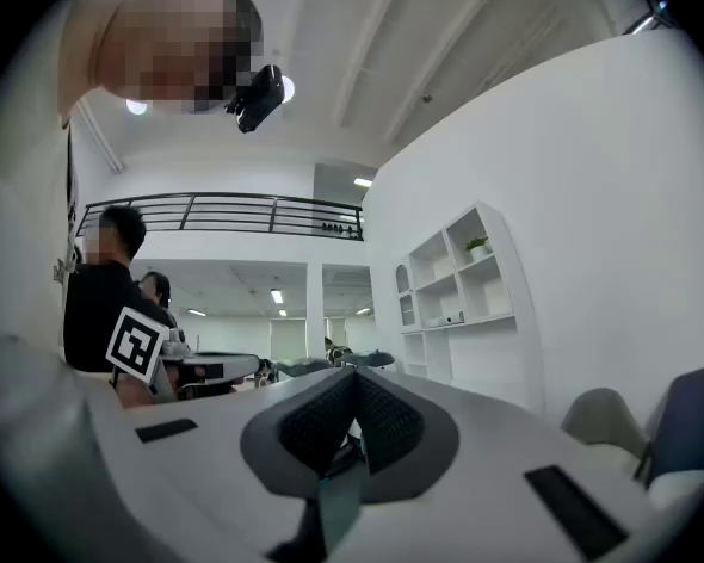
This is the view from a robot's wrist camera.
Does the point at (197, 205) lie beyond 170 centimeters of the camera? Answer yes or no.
Yes.
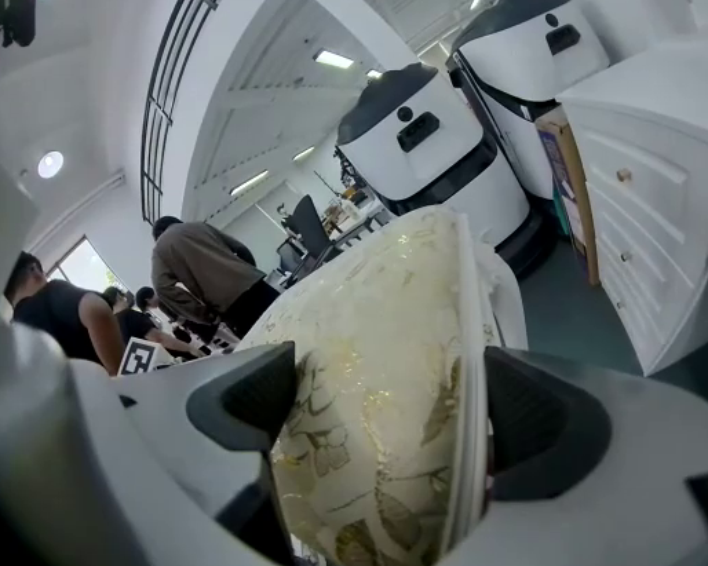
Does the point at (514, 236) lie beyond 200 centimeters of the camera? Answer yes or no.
No.
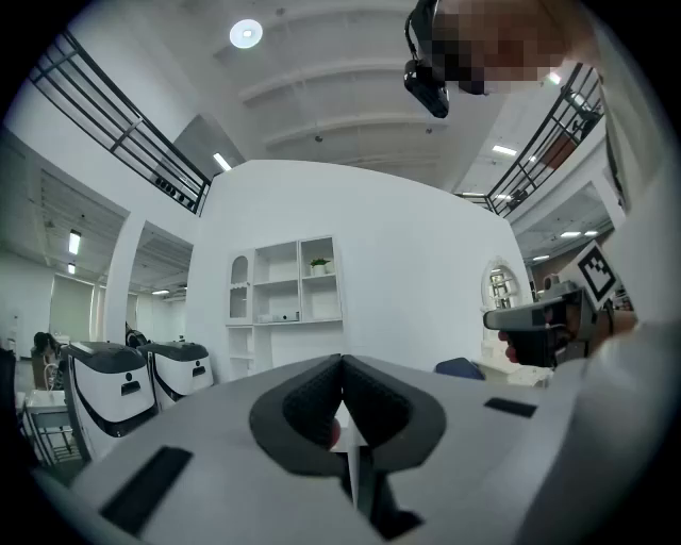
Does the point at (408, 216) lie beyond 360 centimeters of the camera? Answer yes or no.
No.
